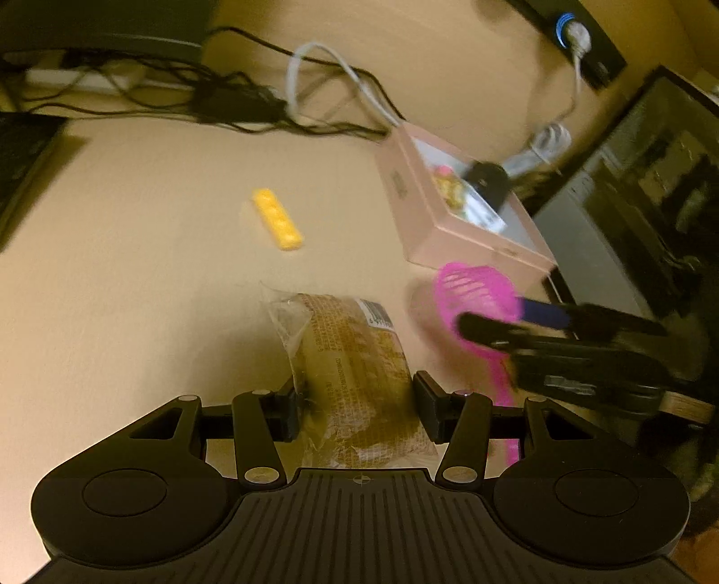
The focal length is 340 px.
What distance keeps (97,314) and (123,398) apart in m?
0.055

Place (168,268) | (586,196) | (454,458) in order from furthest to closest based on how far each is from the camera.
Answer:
(586,196) → (168,268) → (454,458)

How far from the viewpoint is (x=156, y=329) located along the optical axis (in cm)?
17.5

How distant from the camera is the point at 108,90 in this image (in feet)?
0.847

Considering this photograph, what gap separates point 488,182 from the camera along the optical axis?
0.424 meters

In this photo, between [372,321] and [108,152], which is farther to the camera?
[108,152]

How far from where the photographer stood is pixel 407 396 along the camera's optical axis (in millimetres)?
132

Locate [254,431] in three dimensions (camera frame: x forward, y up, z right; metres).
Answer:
(0.076, -0.034, -0.027)

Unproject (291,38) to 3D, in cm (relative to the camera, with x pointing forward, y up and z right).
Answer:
(32.7, 32.2, -8.6)

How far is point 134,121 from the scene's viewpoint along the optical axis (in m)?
0.262

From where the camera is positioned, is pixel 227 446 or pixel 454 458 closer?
pixel 454 458

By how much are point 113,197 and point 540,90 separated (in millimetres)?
572

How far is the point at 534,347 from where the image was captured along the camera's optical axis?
0.151 metres

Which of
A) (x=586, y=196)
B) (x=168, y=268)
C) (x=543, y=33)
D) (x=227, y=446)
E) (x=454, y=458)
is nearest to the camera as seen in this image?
(x=454, y=458)

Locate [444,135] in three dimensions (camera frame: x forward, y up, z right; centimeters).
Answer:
(47.1, 24.8, 13.0)

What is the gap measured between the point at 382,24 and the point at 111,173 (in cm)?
35.4

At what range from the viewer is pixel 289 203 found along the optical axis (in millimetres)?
296

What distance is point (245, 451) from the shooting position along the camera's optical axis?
6.8 centimetres

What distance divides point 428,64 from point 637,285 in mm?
413

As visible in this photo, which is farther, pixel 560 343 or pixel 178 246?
pixel 178 246

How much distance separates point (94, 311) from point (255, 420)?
155 mm

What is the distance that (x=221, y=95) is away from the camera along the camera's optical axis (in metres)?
0.305

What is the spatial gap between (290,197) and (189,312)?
0.157 m
